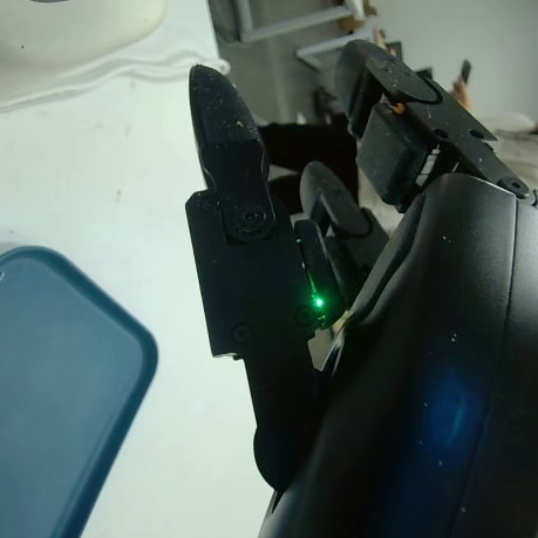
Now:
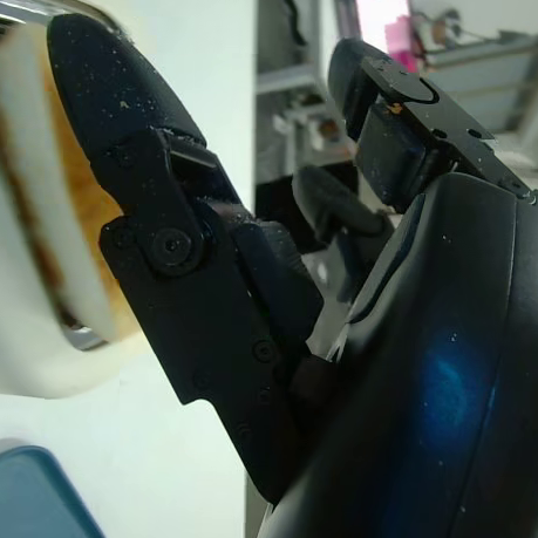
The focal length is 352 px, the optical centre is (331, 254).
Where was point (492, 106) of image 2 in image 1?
out of view
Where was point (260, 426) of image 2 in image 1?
on the gripper
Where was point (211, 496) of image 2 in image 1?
hidden
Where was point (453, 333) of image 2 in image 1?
on the gripper
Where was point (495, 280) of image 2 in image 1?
on the gripper
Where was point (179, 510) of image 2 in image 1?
hidden
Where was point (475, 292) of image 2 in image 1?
on the gripper
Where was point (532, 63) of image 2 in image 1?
out of view
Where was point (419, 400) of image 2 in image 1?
on the gripper
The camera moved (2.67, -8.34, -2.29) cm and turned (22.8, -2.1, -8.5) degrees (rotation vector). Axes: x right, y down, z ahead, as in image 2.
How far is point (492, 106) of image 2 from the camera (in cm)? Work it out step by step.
Same point in image 1: out of view, so can't triangulate
Estimated depth: about 422.1 cm
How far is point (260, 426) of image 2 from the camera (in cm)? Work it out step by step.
Same point in image 1: it moves with the camera, so can't triangulate
Estimated depth: about 6.7 cm
